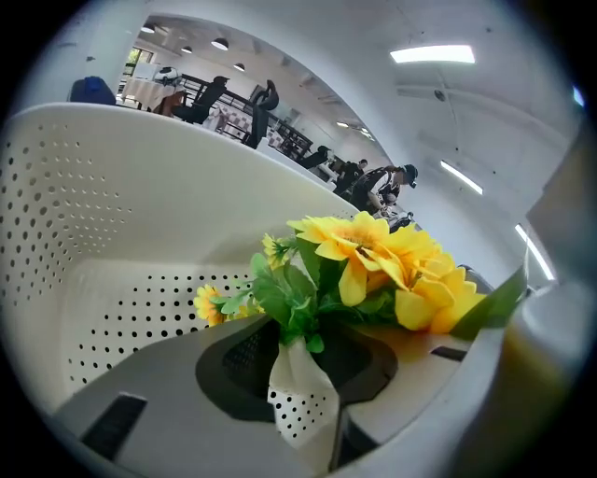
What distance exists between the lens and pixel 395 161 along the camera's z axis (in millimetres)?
3347

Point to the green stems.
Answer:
(291,314)

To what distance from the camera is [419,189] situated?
3.616m

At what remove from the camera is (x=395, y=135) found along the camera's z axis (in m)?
2.775

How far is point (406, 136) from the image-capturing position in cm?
276.9

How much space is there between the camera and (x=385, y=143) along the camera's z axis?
2933 mm

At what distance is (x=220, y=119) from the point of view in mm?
1350

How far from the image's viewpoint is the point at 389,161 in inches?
132.08

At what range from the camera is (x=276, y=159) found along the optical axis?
0.456 meters
